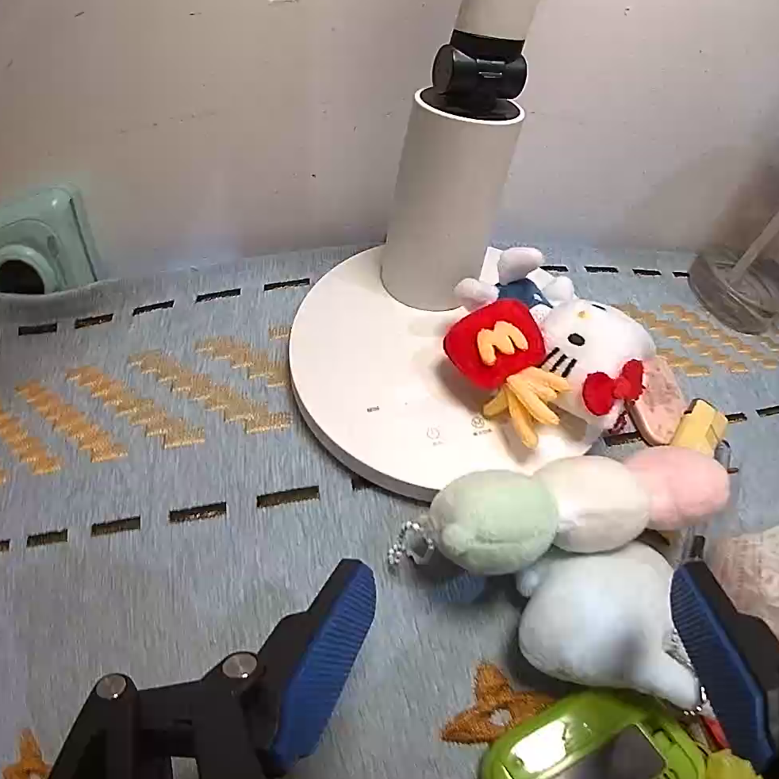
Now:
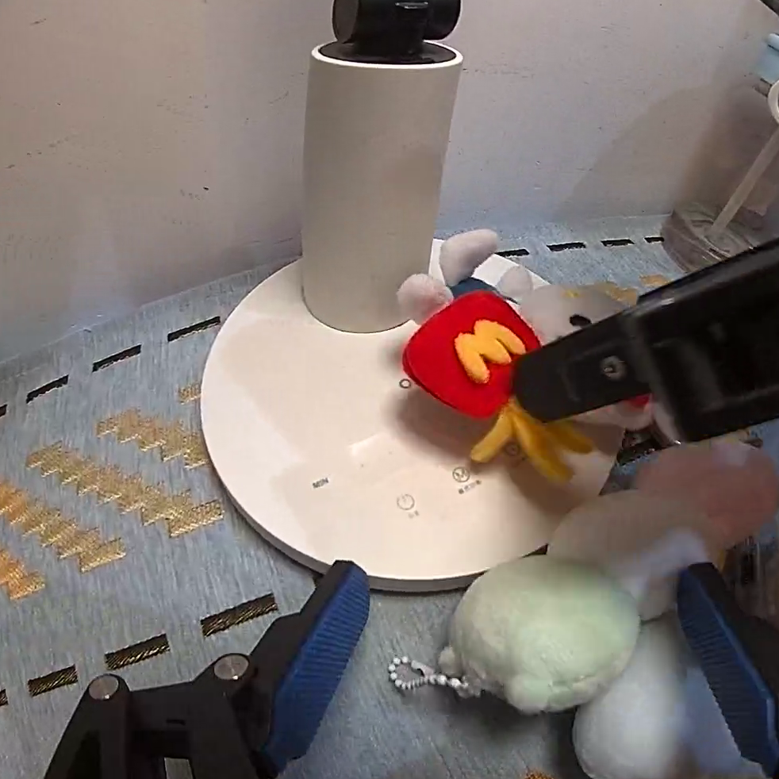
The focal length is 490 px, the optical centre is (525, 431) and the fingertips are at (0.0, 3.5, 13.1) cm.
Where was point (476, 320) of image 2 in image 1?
[497, 321]
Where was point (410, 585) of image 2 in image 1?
[423, 493]
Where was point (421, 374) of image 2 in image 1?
[451, 350]
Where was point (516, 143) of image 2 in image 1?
[569, 177]
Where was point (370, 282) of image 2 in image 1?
[435, 273]
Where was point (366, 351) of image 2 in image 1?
[425, 324]
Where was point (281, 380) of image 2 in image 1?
[355, 334]
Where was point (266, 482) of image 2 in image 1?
[331, 403]
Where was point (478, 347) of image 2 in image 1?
[493, 340]
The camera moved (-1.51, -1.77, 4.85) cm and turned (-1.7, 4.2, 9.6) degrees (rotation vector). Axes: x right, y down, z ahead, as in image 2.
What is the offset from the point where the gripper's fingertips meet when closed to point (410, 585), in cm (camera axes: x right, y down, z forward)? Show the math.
Same point in image 1: (423, 493)
Lens distortion: small
With the camera's turn undone = (423, 493) rotated by (1.7, -4.2, -9.6) degrees = (396, 499)
Disparity in y = 499 - 585 = -86 px
Pixels from centre = 499 - 431 = 68 px
Depth = (focal length * move down - pixels from centre * move ahead) / disparity = (490 * (-1.77) - 68 * 4.85) / (-86) = (-867.3 - 329.8) / (-86) = -1197.1 / (-86) = 13.9 cm
Right of the camera: about -3.5 cm
Down from the camera: about 4.7 cm
From the fingertips = (right, down, depth) - fingertips = (-3.5, 4.7, 13.9) - (0.0, 3.5, 13.1) = (-3.5, 1.2, 0.8) cm
If I closed now, would that point be between the fingertips? maybe
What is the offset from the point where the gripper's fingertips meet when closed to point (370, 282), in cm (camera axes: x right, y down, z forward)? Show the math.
Same point in image 1: (435, 273)
Lens distortion: small
With the camera's turn undone = (435, 273) rotated by (1.7, -4.2, -9.6) degrees = (369, 275)
Disparity in y = 275 - 282 = -7 px, too small to triangulate
Depth by eye: about 15.5 cm
Right of the camera: about -5.3 cm
Down from the camera: about -5.0 cm
From the fingertips = (right, down, depth) - fingertips = (-5.3, -5.0, 15.5) - (0.0, 3.5, 13.1) = (-5.3, -8.5, 2.4) cm
If I closed now, would that point be between the fingertips? no
